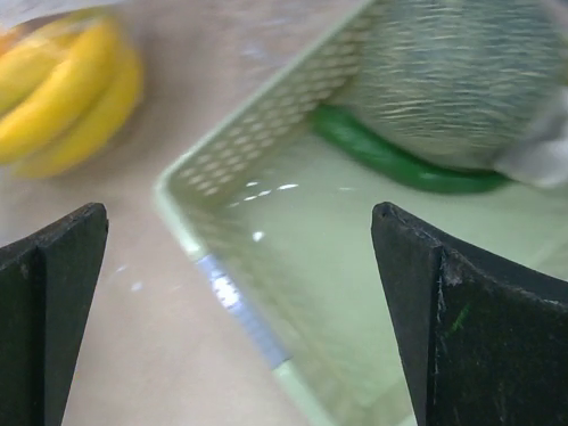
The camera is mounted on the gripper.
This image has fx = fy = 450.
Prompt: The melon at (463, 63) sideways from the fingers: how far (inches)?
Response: 4.8 right

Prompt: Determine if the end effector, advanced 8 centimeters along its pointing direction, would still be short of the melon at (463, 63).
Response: yes

